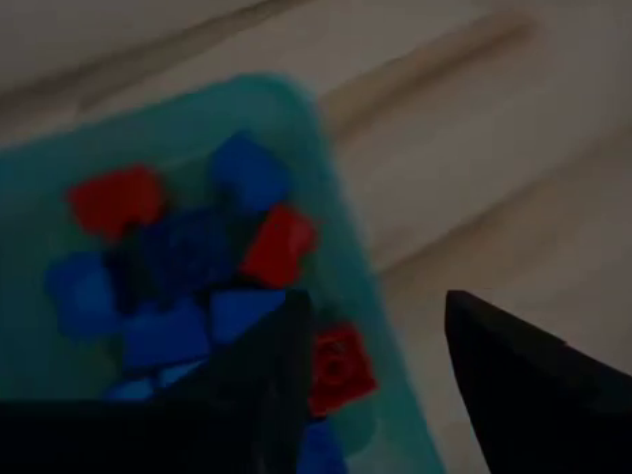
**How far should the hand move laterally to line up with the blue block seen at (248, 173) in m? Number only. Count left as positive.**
+0.049

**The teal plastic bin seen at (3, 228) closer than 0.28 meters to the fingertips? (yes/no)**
Yes.

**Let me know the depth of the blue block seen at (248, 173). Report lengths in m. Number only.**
0.181

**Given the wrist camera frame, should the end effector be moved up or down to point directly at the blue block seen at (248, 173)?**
up

